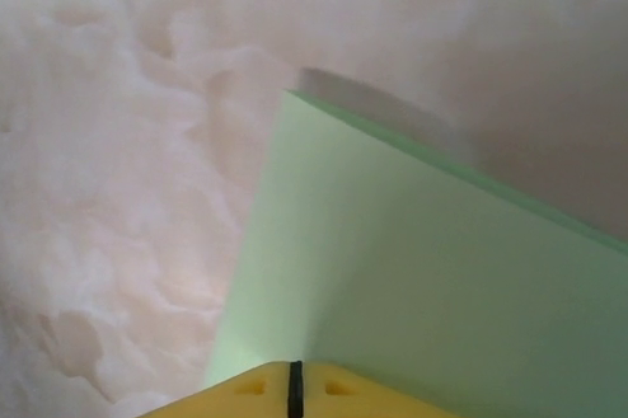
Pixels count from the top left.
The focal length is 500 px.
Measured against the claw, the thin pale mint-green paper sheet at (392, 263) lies right.
